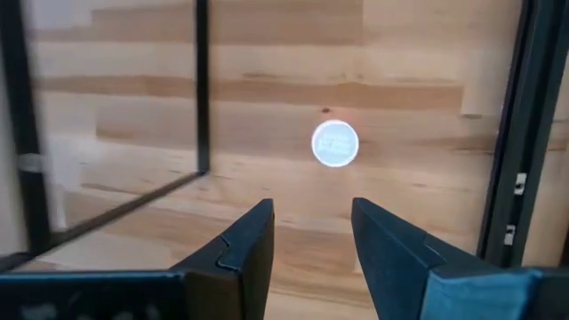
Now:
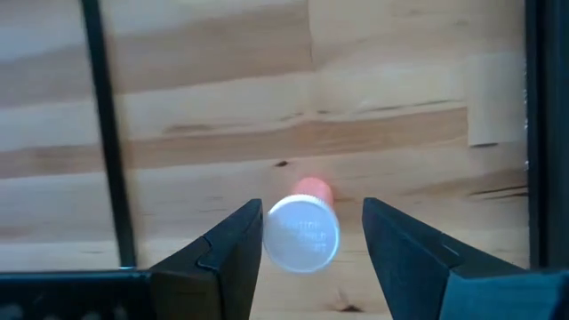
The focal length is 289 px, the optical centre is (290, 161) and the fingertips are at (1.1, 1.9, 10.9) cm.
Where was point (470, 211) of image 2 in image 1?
[452, 161]
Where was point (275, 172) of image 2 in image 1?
[319, 115]
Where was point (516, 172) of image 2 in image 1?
[489, 137]
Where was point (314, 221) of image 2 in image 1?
[344, 136]
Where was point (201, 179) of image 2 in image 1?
[265, 114]
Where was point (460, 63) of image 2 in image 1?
[464, 55]
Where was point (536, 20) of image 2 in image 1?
[524, 30]
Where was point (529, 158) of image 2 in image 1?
[499, 130]
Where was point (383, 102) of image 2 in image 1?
[404, 76]
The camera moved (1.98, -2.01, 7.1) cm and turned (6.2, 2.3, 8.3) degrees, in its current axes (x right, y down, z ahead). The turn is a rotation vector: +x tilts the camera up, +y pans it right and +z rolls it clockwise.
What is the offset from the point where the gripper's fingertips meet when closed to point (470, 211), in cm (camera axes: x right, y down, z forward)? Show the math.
Same point in image 1: (452, 161)
Lens distortion: small
With the camera's turn undone = (452, 161) rotated by (-6.2, -2.3, -8.3) degrees = (438, 170)
Parallax in y = 170 − 211 = -41 px
Pixels from centre = 170 − 161 = 9 px
Depth = (focal length × move down − pixels from centre × move ahead) ÷ parallax = (289 × (-2.01) − 9 × 7.1) ÷ (-41) = (-580.89 − 63.9) ÷ (-41) = -644.79 ÷ (-41) = 15.7 cm
Right of the camera = (x − centre x) × depth ÷ focal length = (470 − 290) × 15.7 ÷ 289 = 9.8 cm
Down from the camera = (y − centre y) × depth ÷ focal length = (211 − 161) × 15.7 ÷ 289 = 2.7 cm
Offset = (right, down, depth) − fingertips = (9.8, 2.7, 15.7) − (1.1, 1.9, 10.9) = (8.7, 0.8, 4.8) cm
If I closed now, would that point be between the fingertips? no
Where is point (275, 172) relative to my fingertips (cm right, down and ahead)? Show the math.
Same point in image 1: (319, 115)
Lens distortion: small
With the camera's turn undone = (319, 115) rotated by (-6.2, -2.3, -8.3) degrees = (302, 144)
Parallax in y = 144 − 172 = -28 px
Pixels from centre = 144 − 161 = -17 px
Depth = (focal length × move down − pixels from centre × move ahead) ÷ parallax = (289 × (-2.01) − (-17) × 7.1) ÷ (-28) = (-580.89 − (-120.7)) ÷ (-28) = -460.19 ÷ (-28) = 16.4 cm
Right of the camera = (x − centre x) × depth ÷ focal length = (275 − 290) × 16.4 ÷ 289 = -0.9 cm
Down from the camera = (y − centre y) × depth ÷ focal length = (172 − 161) × 16.4 ÷ 289 = 0.6 cm
Offset = (right, down, depth) − fingertips = (-0.9, 0.6, 16.4) − (1.1, 1.9, 10.9) = (-2.0, -1.3, 5.5) cm
If I closed now, would that point be between the fingertips? no
